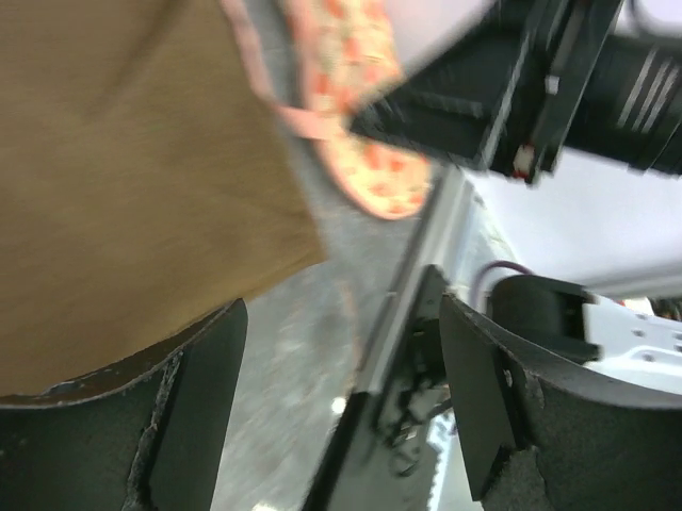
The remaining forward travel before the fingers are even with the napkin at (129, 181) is 104 mm.
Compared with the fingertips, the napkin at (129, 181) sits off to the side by 122 mm to the left.
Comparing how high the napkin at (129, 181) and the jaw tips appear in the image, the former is higher.
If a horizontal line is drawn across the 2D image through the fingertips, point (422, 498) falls below it.
